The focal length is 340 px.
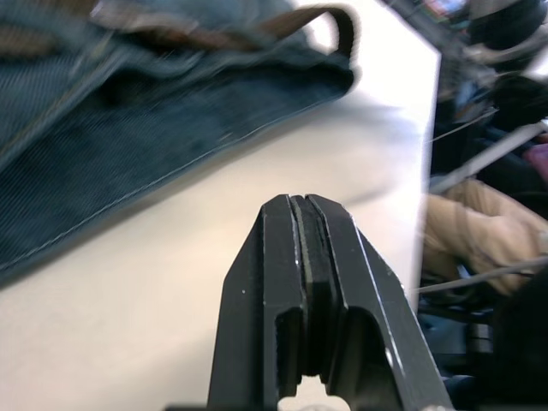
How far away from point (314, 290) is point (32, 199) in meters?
0.109

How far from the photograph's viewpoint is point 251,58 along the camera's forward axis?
0.216m

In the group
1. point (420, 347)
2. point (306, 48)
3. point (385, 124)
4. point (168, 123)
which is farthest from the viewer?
point (385, 124)

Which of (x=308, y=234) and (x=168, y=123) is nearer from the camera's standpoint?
(x=308, y=234)

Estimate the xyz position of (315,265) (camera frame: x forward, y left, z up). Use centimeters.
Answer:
(6.5, -0.8, -1.2)

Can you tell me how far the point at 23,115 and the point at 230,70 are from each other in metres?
0.124

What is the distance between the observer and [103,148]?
0.140 meters

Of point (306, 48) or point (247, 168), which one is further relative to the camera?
point (306, 48)

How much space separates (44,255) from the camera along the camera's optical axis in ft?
0.387

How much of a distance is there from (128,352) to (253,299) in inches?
3.22

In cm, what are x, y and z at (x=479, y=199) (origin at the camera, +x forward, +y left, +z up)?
(89.9, -55.5, 1.2)

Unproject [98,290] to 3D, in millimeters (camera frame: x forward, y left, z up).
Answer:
(122, 64, -32)

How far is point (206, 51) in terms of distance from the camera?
194 millimetres

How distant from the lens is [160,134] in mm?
163

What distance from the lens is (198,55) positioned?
0.620ft

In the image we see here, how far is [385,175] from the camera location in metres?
0.282

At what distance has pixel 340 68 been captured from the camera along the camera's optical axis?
0.953ft

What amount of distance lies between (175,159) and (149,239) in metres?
0.043

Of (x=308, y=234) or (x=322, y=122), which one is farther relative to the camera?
(x=322, y=122)

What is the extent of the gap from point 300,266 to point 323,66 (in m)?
0.249

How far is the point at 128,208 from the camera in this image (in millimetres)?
144

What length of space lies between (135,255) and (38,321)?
39 millimetres

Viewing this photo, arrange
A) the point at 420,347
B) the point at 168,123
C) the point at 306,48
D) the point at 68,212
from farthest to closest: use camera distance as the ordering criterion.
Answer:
the point at 306,48 > the point at 168,123 > the point at 68,212 > the point at 420,347
